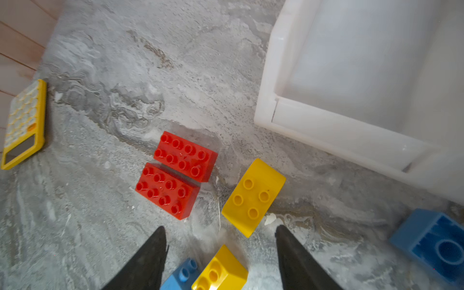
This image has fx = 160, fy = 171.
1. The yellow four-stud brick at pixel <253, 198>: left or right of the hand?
right
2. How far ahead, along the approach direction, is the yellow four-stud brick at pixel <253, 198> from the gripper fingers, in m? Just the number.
0.043
